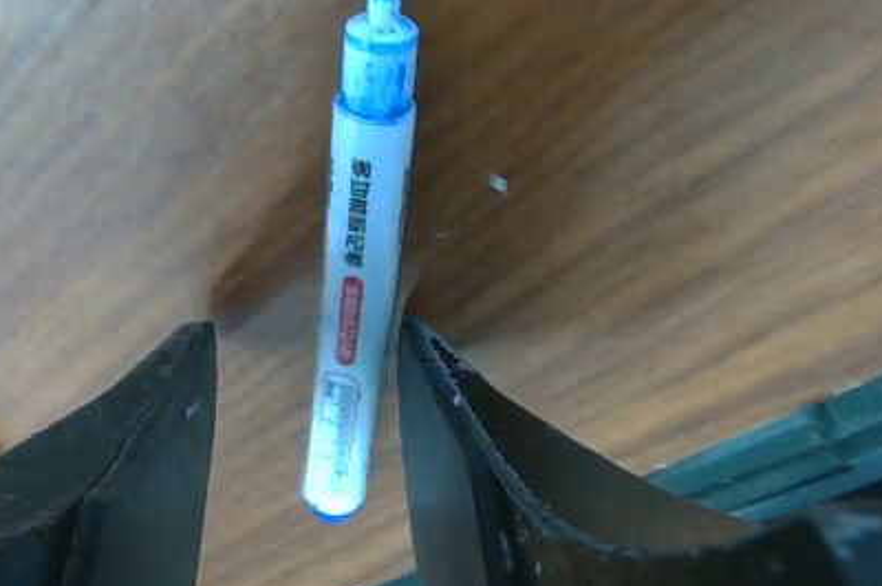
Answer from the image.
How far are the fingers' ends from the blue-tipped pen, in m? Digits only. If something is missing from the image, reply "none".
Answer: 0.019
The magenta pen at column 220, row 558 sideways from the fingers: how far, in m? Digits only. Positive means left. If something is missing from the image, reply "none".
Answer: none
